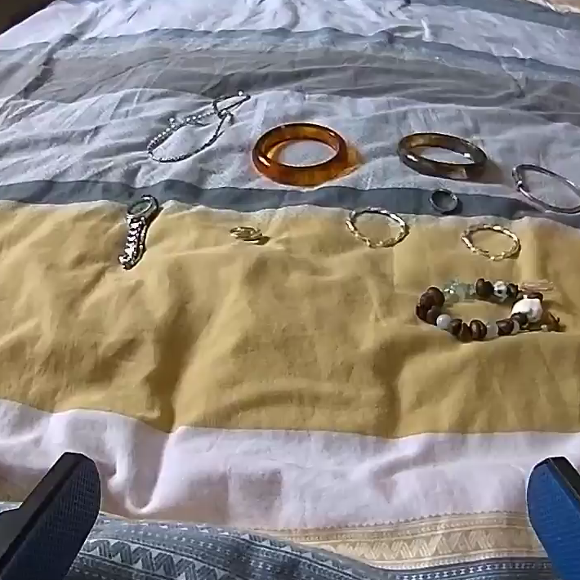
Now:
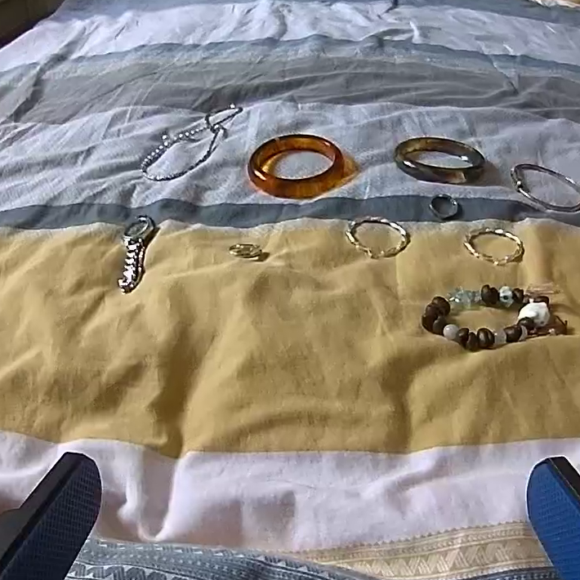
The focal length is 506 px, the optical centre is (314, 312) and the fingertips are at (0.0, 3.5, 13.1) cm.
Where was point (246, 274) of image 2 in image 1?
[245, 256]
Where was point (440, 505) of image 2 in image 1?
[425, 490]
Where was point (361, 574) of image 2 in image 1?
[344, 556]
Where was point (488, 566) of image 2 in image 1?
[470, 553]
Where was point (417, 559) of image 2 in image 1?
[400, 544]
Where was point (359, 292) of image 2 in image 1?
[355, 279]
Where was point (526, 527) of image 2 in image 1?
[513, 518]
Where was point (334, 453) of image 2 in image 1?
[323, 434]
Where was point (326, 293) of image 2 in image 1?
[322, 278]
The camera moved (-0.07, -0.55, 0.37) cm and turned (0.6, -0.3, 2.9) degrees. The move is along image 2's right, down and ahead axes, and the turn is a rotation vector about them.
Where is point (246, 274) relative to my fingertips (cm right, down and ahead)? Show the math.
In image 1: (245, 256)
Lens distortion: small
Without the rotation = (245, 256) rotated by (-0.6, 0.3, -2.9) degrees = (245, 265)
Shift in y = 265 - 274 = -9 px, too small to triangulate
Depth by eye ≈ 28.6 cm
Right of the camera = (x - centre x) * depth / focal length = (246 - 314) * 28.6 / 506 = -3.8 cm
Down from the camera = (y - centre y) * depth / focal length = (274 - 312) * 28.6 / 506 = -2.1 cm
Offset = (right, down, depth) - fingertips = (-3.8, -2.1, 28.6) - (0.0, 3.5, 13.1) = (-3.8, -5.6, 15.5) cm
Between the fingers? no
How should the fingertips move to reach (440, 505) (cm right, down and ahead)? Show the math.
In image 1: (425, 490)
Lens distortion: too large to triangulate
Depth by eye ≈ 18.8 cm
Right of the camera ≈ 5.1 cm
Down from the camera ≈ 7.7 cm
Offset = (right, down, depth) - fingertips = (5.1, 7.7, 18.8) - (0.0, 3.5, 13.1) = (5.1, 4.2, 5.7) cm
Between the fingers? no
